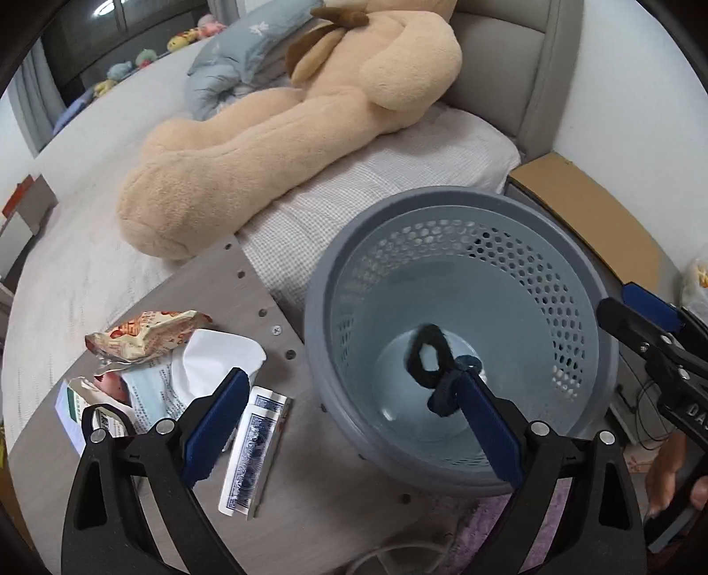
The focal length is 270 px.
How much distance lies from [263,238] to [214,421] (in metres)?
0.37

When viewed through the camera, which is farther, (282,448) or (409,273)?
(409,273)

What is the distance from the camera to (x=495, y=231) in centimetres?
26.1

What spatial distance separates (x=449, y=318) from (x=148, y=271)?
53.3 centimetres

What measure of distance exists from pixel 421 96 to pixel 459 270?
320 millimetres

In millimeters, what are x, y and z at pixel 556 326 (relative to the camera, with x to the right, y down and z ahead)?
(217, 32, 232)

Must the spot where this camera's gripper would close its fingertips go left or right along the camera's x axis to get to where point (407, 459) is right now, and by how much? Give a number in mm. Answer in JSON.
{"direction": "right", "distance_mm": 30}

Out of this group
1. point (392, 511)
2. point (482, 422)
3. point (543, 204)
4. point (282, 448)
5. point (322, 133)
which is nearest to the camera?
point (482, 422)

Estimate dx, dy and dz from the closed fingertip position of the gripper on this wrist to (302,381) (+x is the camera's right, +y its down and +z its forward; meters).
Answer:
(-0.037, 0.027, 0.057)

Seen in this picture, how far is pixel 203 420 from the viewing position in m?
0.07

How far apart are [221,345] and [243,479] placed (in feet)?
0.31

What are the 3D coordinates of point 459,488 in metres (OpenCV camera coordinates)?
(0.059, 0.109, 0.117)

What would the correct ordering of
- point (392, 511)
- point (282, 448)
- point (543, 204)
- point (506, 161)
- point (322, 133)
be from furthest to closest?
point (506, 161) > point (543, 204) > point (322, 133) > point (282, 448) > point (392, 511)

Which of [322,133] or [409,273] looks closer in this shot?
[409,273]

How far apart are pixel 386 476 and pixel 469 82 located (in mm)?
901

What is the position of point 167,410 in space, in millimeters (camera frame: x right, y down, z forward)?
(-143, 87, 158)

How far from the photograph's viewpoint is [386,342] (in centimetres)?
42.1

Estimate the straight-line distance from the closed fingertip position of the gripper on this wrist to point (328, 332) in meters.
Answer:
0.06

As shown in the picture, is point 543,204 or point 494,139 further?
point 494,139

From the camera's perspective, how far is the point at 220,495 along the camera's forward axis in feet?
0.47

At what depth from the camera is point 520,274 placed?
27.4cm

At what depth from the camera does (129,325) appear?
0.548 ft

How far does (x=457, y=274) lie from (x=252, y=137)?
38.4cm

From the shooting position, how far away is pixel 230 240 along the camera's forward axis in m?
0.27

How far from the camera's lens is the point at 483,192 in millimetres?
236

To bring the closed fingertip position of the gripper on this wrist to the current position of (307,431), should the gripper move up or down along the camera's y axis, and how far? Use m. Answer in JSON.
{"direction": "down", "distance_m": 0.058}

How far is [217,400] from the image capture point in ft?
0.27
